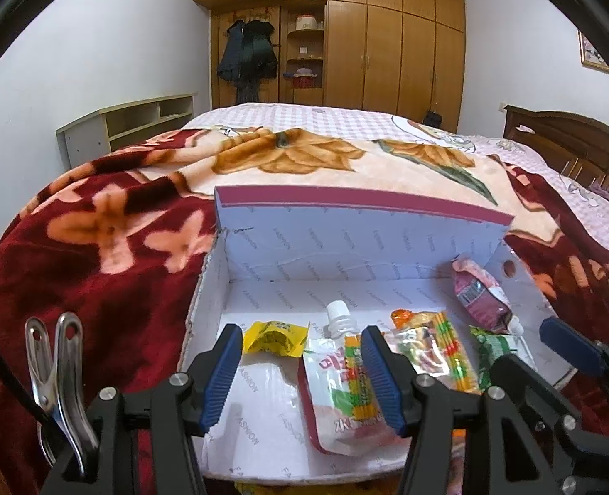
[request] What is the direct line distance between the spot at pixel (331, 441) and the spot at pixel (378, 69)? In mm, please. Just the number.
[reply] 2943
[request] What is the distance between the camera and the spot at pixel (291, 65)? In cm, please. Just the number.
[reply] 251.3
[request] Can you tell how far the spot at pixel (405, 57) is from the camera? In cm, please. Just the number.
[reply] 200.5
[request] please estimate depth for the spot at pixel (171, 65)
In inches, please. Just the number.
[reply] 67.4
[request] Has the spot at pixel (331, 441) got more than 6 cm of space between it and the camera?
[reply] Yes
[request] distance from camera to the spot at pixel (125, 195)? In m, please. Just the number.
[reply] 0.261
